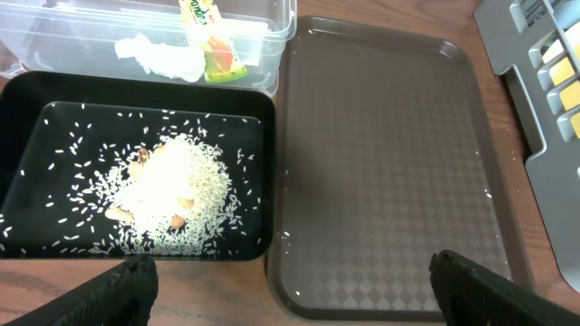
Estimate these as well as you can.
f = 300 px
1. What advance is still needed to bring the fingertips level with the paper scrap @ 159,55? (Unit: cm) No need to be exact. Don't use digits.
Twenty-eight centimetres.
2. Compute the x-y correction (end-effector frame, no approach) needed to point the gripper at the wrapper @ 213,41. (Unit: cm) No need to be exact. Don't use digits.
Left by eight centimetres and up by five centimetres.
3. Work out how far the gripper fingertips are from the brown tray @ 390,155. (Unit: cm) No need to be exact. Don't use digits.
Thirty-one centimetres.
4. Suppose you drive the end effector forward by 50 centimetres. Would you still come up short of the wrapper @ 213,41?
No.
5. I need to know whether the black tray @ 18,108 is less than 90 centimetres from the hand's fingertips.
Yes.
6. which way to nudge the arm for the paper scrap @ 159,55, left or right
Left.
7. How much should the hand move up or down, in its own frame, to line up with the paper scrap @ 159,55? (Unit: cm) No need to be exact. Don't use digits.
Up by four centimetres.
